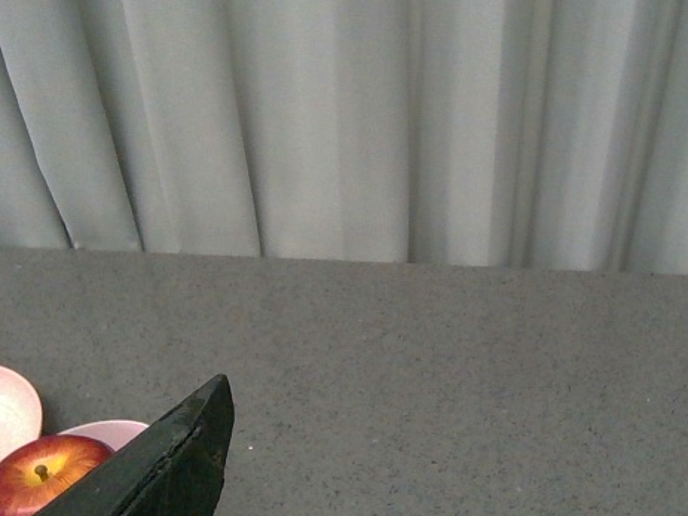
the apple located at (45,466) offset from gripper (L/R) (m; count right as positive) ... -0.214
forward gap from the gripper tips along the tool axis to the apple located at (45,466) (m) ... 0.146
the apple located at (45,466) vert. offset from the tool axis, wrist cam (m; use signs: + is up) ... -0.193
